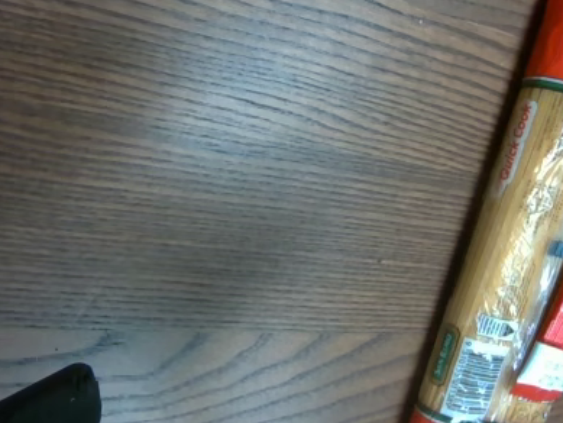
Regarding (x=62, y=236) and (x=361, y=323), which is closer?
(x=62, y=236)

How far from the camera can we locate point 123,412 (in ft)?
0.724

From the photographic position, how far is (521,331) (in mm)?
230

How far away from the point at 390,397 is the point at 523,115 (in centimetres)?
16.8

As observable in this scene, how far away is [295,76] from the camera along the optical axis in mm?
209

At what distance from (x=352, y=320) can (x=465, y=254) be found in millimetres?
73

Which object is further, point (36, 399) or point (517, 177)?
point (517, 177)

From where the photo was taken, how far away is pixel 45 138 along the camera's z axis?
0.627 feet

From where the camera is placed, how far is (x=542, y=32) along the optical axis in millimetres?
225

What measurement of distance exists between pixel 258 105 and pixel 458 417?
0.624ft

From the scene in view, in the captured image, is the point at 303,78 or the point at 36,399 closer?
the point at 36,399

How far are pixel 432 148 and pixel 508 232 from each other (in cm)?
5.8

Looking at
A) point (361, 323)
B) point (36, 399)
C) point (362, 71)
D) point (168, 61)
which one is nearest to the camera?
point (36, 399)

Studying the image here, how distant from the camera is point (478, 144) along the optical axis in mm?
238

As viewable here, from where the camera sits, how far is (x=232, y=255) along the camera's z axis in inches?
8.59

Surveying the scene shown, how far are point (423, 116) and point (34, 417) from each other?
0.661 ft

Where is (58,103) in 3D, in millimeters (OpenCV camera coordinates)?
(-83, -41, 190)

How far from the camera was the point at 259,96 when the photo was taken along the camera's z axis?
8.14 inches

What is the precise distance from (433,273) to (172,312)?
0.135 meters

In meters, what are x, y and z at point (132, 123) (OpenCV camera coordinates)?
(-0.058, -0.035, 0.197)

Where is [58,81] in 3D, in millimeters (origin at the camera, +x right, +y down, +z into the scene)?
(-82, -48, 188)

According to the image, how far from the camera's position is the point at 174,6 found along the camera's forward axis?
0.192m

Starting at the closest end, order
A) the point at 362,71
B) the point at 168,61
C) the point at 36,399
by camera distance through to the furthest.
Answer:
the point at 36,399 → the point at 168,61 → the point at 362,71
